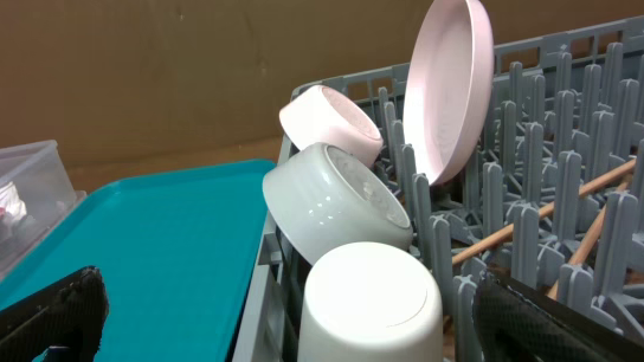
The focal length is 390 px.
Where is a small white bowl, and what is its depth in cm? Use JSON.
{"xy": [323, 118], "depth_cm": 37.8}
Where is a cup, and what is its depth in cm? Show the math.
Location: (371, 309)
Endpoints: (303, 302), (440, 302)
Size in pixels = 440 - 303 = 137 px
Real size ~ 5.4 cm
Depth = focal length * real size / size in pixels = 390 * 5.4 / 137 = 15.4 cm
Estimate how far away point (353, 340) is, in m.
0.140
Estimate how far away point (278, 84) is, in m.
0.618
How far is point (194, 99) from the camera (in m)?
0.652
